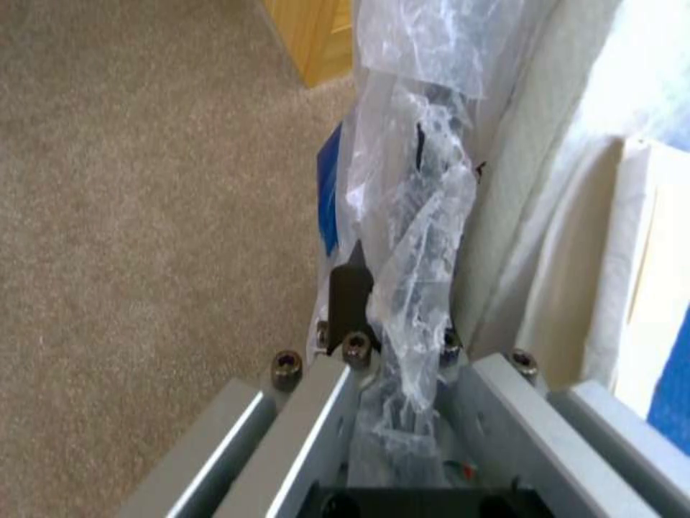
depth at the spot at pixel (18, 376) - 0.365 meters
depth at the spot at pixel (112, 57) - 0.498 meters
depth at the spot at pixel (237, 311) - 0.463 meters
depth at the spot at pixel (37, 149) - 0.436 meters
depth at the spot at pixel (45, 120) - 0.448 meters
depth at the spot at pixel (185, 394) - 0.409 meters
